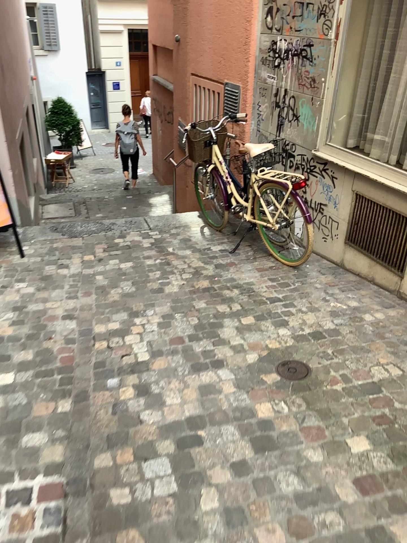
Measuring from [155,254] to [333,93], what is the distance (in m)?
1.97

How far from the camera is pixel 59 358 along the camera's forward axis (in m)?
2.52

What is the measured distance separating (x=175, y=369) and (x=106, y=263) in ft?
5.40

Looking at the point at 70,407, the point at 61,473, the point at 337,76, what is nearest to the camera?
the point at 61,473

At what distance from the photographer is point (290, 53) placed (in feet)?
12.2

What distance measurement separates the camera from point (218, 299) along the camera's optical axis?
3160mm

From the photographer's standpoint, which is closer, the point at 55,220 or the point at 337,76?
the point at 337,76

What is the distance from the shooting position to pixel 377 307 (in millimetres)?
2957

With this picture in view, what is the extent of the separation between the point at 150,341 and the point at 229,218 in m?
2.11

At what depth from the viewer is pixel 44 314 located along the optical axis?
2.99 m

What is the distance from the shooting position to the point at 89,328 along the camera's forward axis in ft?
9.27

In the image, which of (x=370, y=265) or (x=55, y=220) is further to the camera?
(x=55, y=220)

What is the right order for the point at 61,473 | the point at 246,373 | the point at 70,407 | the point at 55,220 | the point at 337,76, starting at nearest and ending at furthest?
the point at 61,473 → the point at 70,407 → the point at 246,373 → the point at 337,76 → the point at 55,220

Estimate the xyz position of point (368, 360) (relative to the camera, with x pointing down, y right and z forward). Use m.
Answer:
(0.51, 0.89, 2.42)

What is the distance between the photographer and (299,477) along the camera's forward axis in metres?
1.74

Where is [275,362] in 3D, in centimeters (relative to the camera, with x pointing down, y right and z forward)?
(53, 40, 244)

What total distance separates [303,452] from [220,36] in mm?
3965

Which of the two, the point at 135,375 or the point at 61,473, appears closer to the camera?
the point at 61,473

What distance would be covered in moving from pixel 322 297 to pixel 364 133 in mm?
1344

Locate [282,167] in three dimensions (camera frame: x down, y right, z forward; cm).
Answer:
(-89, 72, 411)

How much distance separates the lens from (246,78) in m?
4.33

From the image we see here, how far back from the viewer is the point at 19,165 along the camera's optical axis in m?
4.51

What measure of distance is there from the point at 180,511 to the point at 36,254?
2.92 m
